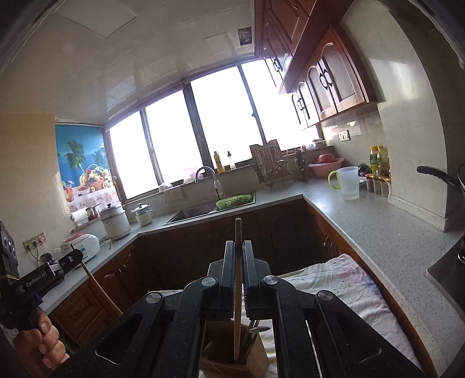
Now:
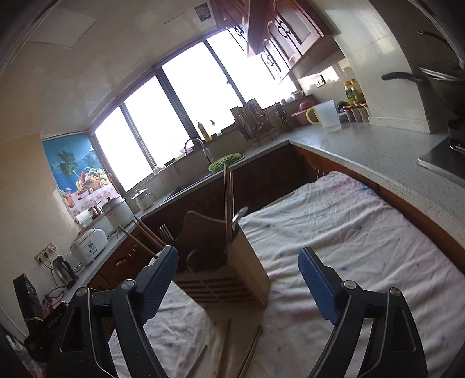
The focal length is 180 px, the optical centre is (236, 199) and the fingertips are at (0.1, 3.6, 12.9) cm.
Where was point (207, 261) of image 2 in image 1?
[223, 355]
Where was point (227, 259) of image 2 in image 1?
[246, 363]
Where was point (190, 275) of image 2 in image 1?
[204, 360]
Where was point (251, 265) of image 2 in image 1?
[261, 362]
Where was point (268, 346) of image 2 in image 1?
out of view
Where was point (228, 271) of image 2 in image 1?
[243, 368]
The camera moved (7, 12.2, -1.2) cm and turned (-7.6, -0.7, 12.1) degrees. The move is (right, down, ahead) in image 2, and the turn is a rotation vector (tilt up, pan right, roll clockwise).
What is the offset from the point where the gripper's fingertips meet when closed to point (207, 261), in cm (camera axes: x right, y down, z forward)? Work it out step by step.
In image 1: (223, 355)
Lens distortion: too large to triangulate
Estimated depth ≈ 24.0 cm
Right of the camera ≈ -4.1 cm
Down from the camera ≈ 8.7 cm
From the fingertips = (right, down, depth) − fingertips = (-4.1, 8.7, 24.0) − (0.1, 3.6, 12.9) = (-4.2, 5.1, 11.1) cm
Would the fingertips close on that exact spot? no
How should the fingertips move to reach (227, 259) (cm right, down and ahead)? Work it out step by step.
In image 1: (246, 363)
Lens distortion: too large to triangulate
Estimated depth ≈ 20.5 cm
Right of the camera ≈ -1.0 cm
Down from the camera ≈ 7.2 cm
From the fingertips = (right, down, depth) − fingertips = (-1.0, 7.2, 20.5) − (0.1, 3.6, 12.9) = (-1.1, 3.6, 7.6) cm
Would the fingertips close on that exact spot? no
